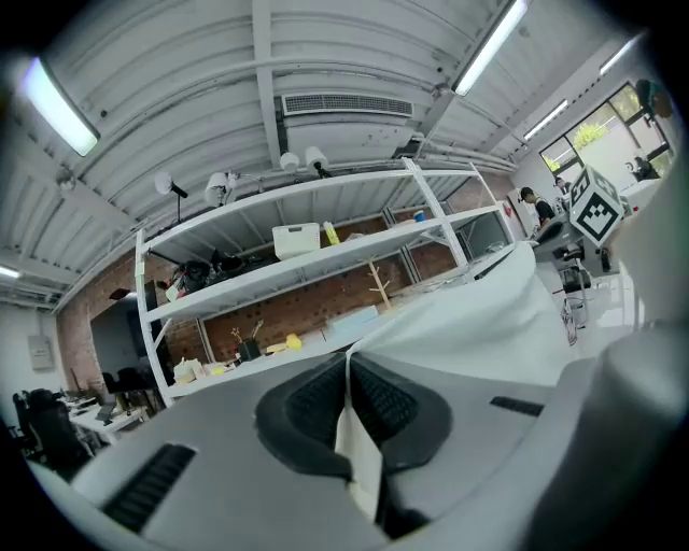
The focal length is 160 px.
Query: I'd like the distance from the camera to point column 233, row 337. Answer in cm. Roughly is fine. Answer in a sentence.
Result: The estimated depth of point column 233, row 337 from the camera is 115 centimetres.
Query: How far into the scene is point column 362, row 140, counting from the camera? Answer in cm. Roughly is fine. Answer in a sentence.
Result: The picture puts point column 362, row 140 at a depth of 134 centimetres.
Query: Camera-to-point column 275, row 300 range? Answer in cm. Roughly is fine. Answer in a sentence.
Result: Point column 275, row 300 lies at roughly 128 centimetres from the camera.
